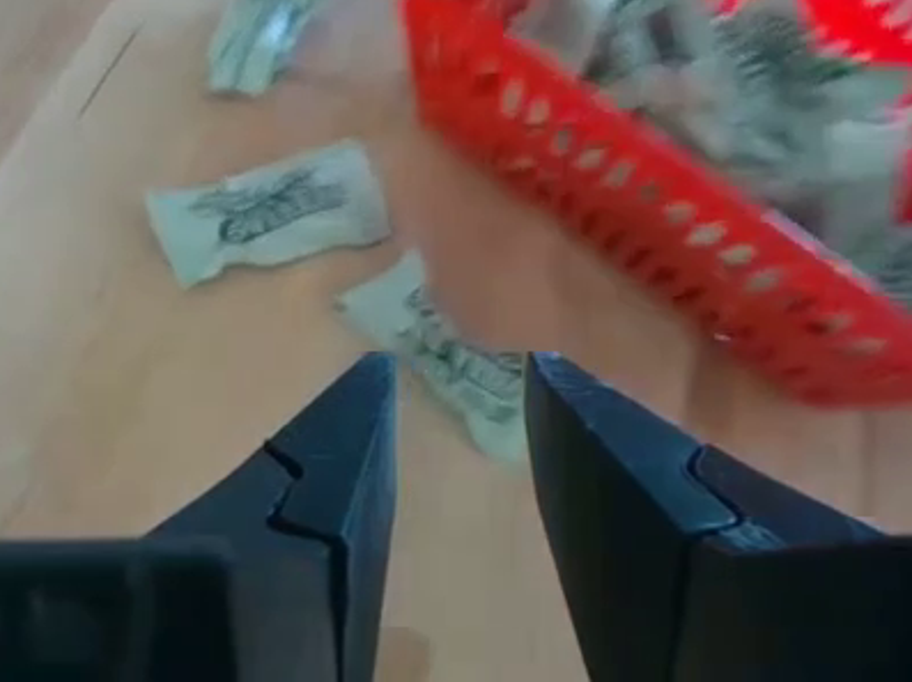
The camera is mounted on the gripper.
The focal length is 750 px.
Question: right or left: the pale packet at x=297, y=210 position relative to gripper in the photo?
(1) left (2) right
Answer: (1) left

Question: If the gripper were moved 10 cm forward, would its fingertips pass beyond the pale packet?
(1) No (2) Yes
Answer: (2) Yes

